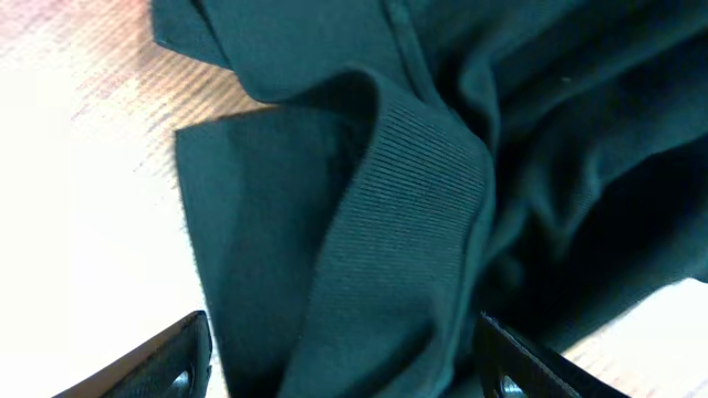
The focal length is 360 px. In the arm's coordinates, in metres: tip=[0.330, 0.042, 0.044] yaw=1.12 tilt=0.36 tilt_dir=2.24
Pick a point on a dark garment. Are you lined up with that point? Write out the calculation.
Dark garment: at (466, 178)
Going straight down, the gripper lands at: (344, 314)
Error right in the image ≈ 0.038 m
Error up in the image ≈ 0.039 m
Image right, in the arm's axes = (cos(yaw), sin(yaw)) = (cos(1.12), sin(1.12)) = (0.436, 0.900)
Image up, in the arm's axes = (-sin(yaw), cos(yaw)) = (-0.900, 0.436)
Move = error right · image right + error up · image up = 0.038 · (0.436, 0.900) + 0.039 · (-0.900, 0.436) = (-0.019, 0.051) m
Target = tip + move = (0.330, 0.042) + (-0.019, 0.051) = (0.311, 0.093) m
Distance to move = √((-0.019)² + 0.051²) = 0.054 m
Lined up (within 0.02 m)? 0.054 ≥ 0.02, so no
